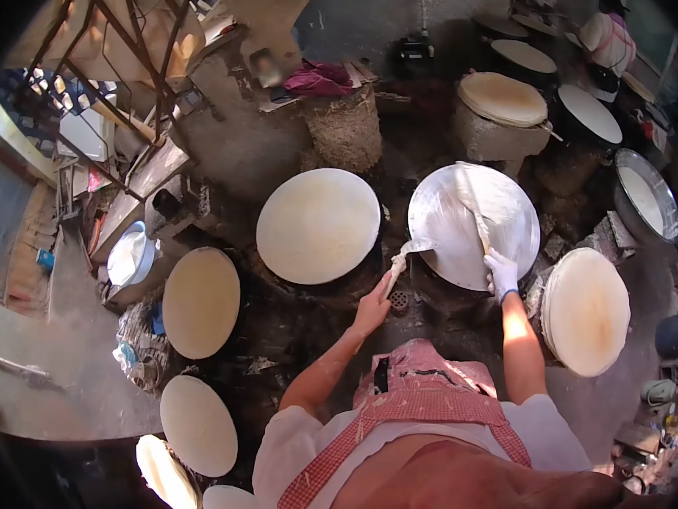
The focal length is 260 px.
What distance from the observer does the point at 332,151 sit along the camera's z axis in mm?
1010

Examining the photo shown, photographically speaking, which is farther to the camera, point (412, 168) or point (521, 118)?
point (412, 168)

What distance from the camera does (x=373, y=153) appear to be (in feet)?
3.439

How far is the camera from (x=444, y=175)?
0.705 meters

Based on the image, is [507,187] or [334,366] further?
[507,187]

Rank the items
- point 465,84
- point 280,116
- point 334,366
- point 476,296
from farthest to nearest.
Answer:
point 280,116 > point 465,84 > point 476,296 > point 334,366

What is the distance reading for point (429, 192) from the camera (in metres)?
0.700

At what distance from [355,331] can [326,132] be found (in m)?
0.732

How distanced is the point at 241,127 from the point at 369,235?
2.555 feet

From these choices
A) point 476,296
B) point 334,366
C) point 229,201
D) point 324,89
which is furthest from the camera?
point 229,201

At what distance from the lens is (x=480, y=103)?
0.785 metres

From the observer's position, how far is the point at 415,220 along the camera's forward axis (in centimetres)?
68.5

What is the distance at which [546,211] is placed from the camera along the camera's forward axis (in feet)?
3.720

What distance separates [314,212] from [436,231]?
36.4cm

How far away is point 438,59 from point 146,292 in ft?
7.782

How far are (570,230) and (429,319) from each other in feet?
3.520

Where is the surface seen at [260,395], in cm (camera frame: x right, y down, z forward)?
(-30.3, 52.9, 85.2)

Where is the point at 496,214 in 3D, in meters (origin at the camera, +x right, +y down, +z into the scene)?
(0.443, -0.114, 0.630)

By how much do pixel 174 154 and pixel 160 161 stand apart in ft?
0.404

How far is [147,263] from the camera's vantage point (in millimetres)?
1065

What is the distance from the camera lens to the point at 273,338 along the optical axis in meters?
1.012

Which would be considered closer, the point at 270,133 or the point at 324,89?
the point at 324,89

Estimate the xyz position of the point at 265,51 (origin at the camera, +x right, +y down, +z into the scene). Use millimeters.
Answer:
(-286, -758, 729)
